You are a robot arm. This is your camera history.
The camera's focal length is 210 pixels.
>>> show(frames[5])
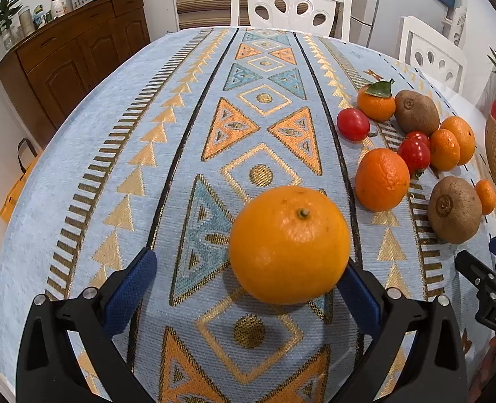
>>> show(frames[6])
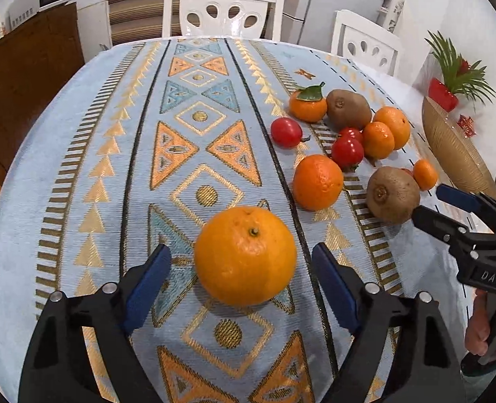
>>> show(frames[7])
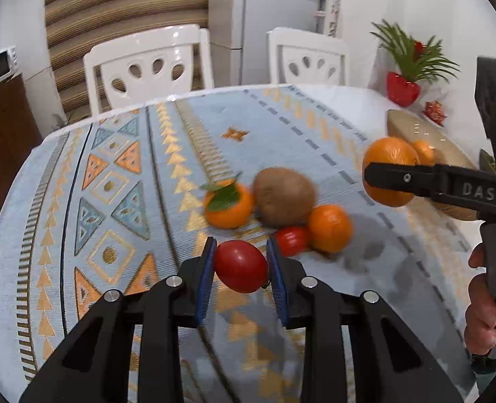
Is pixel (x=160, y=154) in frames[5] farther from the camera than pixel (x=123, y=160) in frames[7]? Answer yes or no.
No
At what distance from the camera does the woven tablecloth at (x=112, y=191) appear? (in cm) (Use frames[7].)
21.7
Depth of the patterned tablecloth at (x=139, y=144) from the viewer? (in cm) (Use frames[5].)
16.1
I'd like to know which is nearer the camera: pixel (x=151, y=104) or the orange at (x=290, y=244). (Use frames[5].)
orange at (x=290, y=244)
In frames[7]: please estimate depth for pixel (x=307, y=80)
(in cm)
61.2
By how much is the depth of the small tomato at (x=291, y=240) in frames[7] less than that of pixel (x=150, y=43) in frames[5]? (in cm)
102.3
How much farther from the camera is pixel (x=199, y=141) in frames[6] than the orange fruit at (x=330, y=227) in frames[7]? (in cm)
2.7
